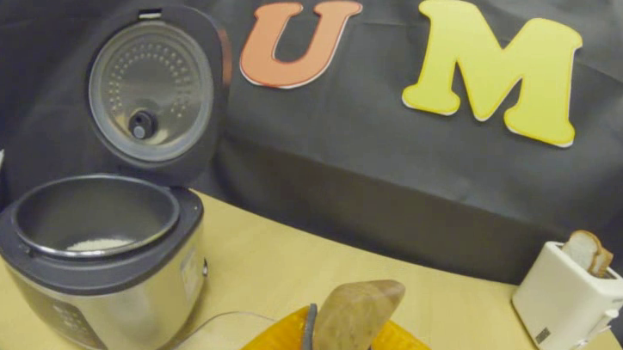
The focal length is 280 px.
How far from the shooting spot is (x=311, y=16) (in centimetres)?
64.0

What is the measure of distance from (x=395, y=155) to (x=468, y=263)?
1.003 feet

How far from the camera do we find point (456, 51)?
0.469m

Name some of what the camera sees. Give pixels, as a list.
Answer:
- rice cooker (107,260)

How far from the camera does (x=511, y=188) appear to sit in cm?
43.6

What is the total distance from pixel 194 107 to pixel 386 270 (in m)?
0.461

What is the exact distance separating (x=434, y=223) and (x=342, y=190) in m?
0.214

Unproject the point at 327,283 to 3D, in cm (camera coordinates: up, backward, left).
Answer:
(-20.1, -43.5, -2.5)

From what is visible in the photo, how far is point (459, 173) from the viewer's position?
1.598 ft

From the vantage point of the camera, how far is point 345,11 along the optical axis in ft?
1.955

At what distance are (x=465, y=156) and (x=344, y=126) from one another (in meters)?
0.258

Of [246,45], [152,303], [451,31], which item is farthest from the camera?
[246,45]

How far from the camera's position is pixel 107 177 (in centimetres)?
32.8

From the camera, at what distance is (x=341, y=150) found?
604 mm

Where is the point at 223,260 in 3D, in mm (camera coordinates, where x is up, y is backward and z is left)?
(-163, -452, 154)

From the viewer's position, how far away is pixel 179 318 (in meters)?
0.232

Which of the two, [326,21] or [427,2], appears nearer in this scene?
[427,2]

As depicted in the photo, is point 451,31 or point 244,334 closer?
point 244,334
